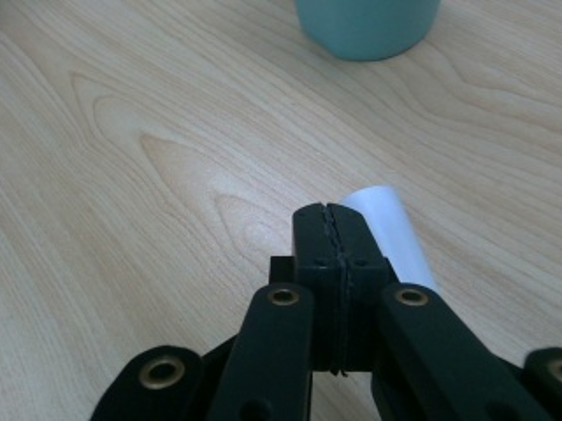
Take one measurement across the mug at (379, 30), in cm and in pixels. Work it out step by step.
Real size ≈ 6.2 cm
Edge pixels: (304, 30), (427, 30)
Apparent size = 427 - 304 = 123 px
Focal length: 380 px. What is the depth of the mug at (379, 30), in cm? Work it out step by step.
Distance = focal length × real size / apparent size = 380 × 6.2 / 123 = 19.2 cm
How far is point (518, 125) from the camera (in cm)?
16.5
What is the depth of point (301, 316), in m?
0.066
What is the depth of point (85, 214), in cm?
17.3
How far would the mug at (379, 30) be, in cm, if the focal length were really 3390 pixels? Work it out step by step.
Distance = focal length × real size / apparent size = 3390 × 6.2 / 123 = 170.9 cm
